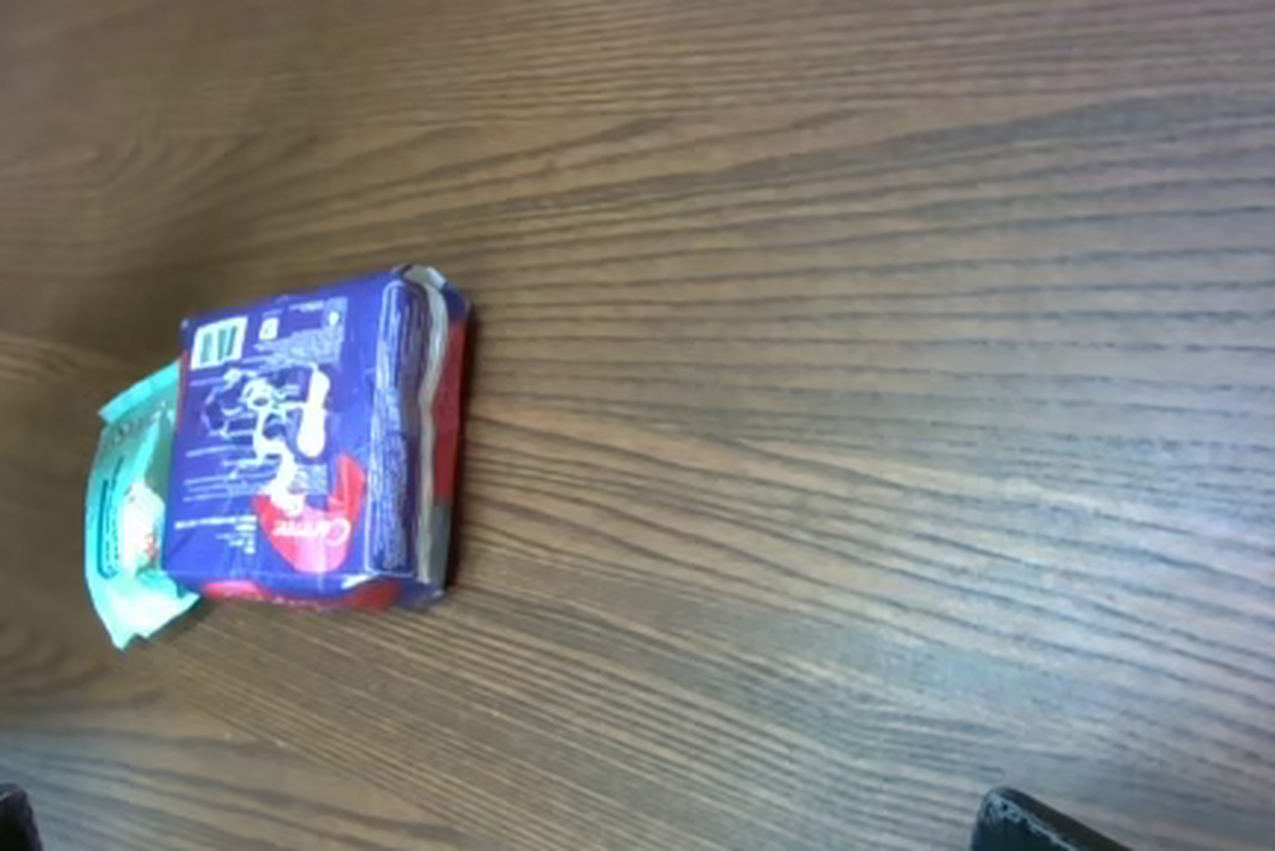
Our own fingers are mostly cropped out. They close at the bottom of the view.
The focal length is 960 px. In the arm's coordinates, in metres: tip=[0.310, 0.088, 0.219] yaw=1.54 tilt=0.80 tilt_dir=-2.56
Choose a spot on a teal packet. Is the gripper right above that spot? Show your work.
Teal packet: at (136, 596)
Spot straight below the gripper: (880, 737)
Gap right in the image ≈ -0.325 m
Gap up in the image ≈ 0.053 m
Image right, in the arm's axes = (cos(yaw), sin(yaw)) = (cos(1.54), sin(1.54)) = (0.031, 1.000)
Image up, in the arm's axes = (-sin(yaw), cos(yaw)) = (-1.000, 0.031)
Move = gap right · image right + gap up · image up = -0.325 · (0.031, 1.000) + 0.053 · (-1.000, 0.031) = (-0.063, -0.323) m
Target = tip + move = (0.310, 0.088) + (-0.063, -0.323) = (0.247, -0.235) m
Distance to move = √((-0.063)² + (-0.323)²) = 0.329 m
Lined up (within 0.02 m)? 0.329 ≥ 0.02, so no
